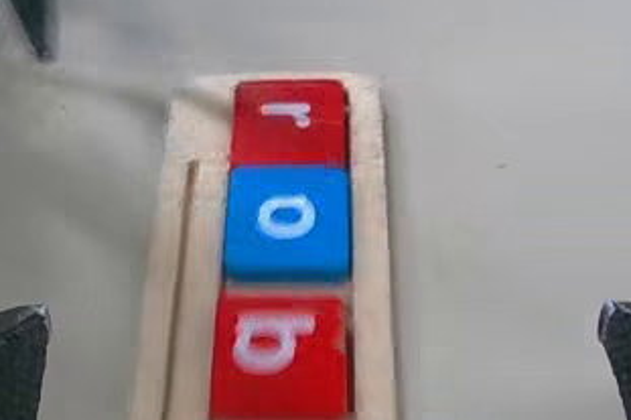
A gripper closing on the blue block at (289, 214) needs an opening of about 0.031 m.
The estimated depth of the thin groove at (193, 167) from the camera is 0.228 m.
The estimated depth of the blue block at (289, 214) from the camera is 0.205 m.
